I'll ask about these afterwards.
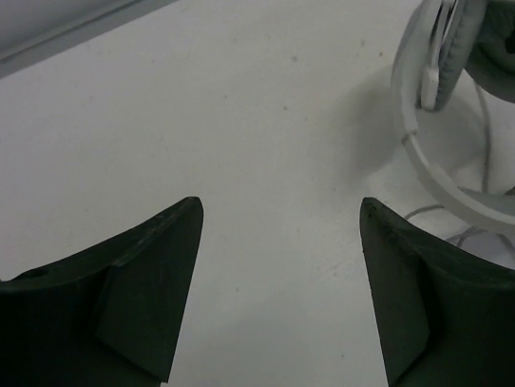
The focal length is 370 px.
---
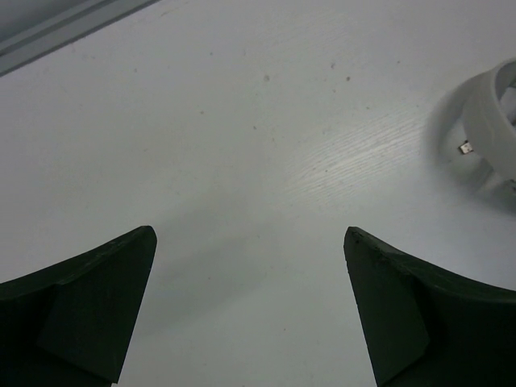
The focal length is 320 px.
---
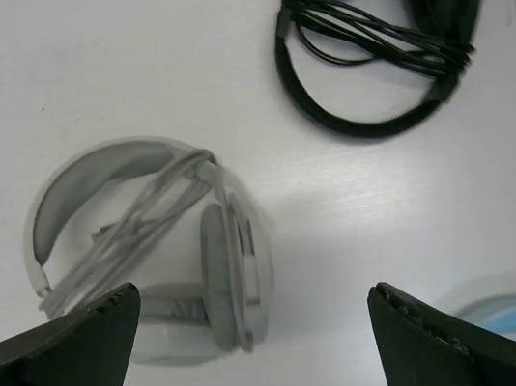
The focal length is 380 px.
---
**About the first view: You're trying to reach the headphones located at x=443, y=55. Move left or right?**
Easy: right.

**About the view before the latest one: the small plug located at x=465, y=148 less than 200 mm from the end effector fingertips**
no

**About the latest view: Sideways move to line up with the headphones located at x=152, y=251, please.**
Roughly 101 mm to the left.

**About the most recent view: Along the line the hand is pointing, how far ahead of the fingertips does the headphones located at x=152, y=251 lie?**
I'd say 152 mm.

